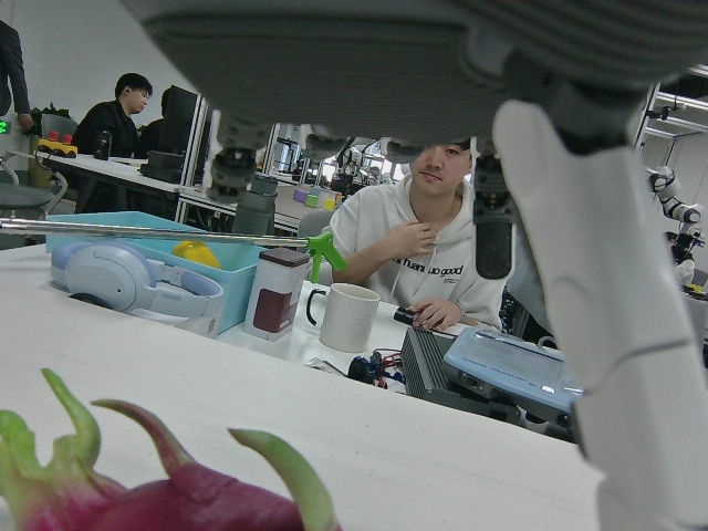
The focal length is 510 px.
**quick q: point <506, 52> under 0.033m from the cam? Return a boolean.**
false

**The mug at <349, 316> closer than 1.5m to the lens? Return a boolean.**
true

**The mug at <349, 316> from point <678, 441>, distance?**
~0.734m

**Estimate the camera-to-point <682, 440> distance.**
~0.065m

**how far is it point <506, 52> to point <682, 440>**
~0.056m

